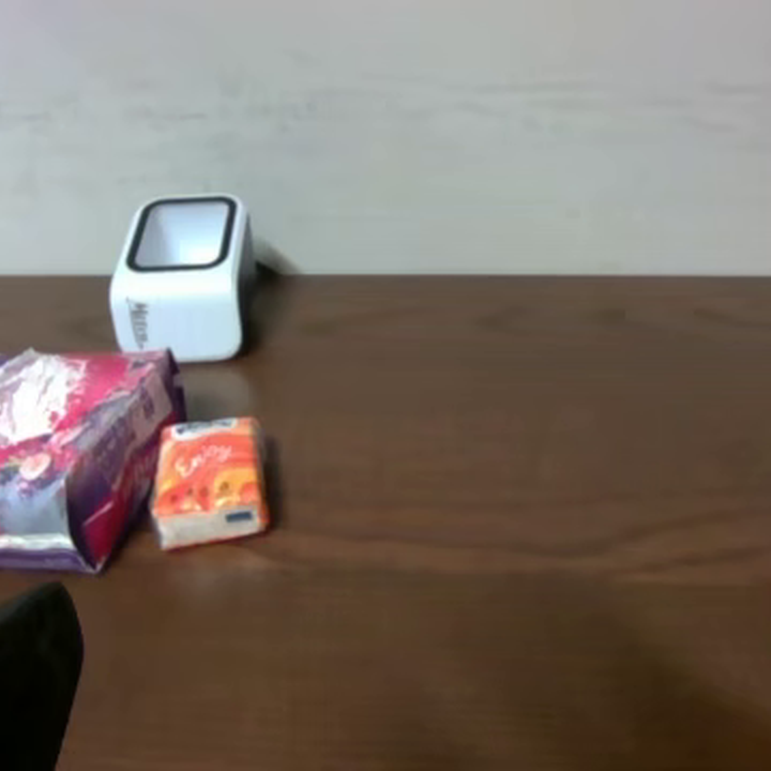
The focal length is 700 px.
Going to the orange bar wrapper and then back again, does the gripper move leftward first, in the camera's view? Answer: yes
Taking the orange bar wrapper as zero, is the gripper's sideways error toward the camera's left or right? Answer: right
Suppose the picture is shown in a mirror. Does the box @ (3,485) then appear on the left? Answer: no
